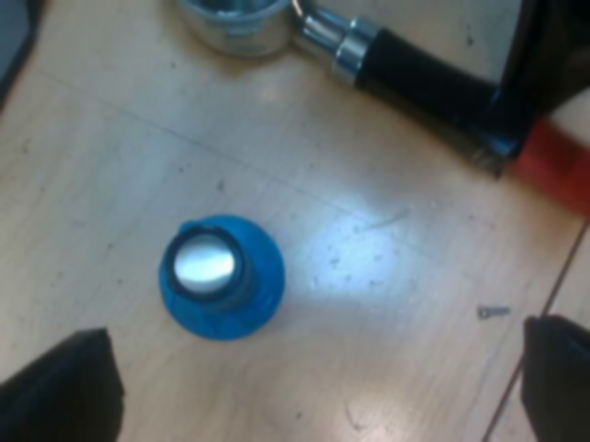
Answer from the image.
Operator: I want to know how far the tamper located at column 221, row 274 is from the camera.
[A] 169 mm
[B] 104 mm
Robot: [A] 169 mm
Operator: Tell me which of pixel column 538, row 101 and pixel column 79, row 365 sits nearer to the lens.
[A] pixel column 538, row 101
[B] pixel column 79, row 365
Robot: [B] pixel column 79, row 365
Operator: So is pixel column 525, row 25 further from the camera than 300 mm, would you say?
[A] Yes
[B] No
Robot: [B] No
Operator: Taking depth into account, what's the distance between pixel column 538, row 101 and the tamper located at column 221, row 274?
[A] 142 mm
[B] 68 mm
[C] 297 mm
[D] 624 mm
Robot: [A] 142 mm
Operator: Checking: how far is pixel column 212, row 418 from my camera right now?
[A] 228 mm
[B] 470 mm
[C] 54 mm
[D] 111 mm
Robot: [A] 228 mm
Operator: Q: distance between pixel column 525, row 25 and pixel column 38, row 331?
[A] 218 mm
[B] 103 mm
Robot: [A] 218 mm
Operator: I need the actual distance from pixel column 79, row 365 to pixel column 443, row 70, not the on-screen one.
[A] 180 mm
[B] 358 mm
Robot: [A] 180 mm
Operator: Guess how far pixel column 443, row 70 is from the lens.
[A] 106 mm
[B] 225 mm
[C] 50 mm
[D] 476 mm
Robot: [B] 225 mm
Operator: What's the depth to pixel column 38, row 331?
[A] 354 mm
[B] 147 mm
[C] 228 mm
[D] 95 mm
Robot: [C] 228 mm
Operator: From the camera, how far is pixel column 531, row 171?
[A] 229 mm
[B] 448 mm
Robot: [A] 229 mm
